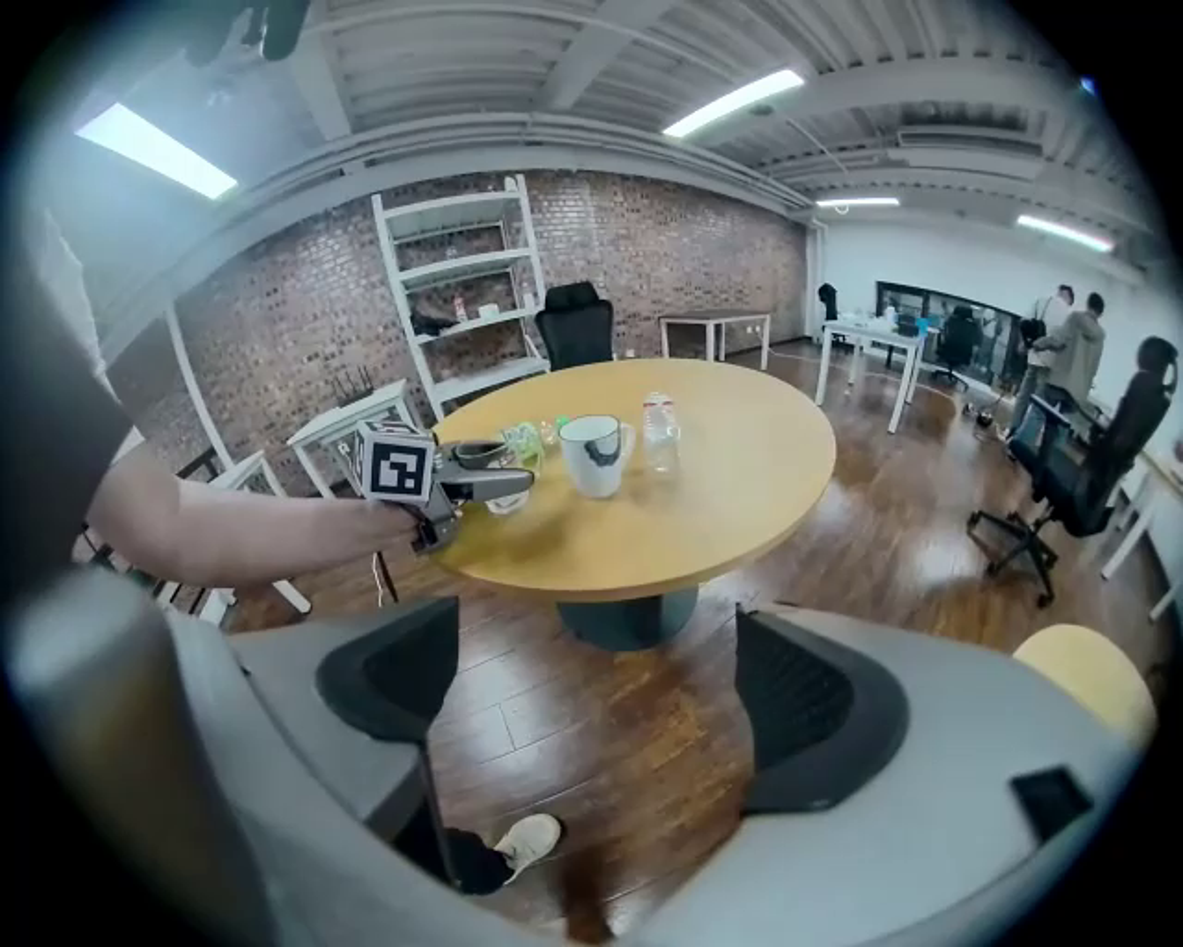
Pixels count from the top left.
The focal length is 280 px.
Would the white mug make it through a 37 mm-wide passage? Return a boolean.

false

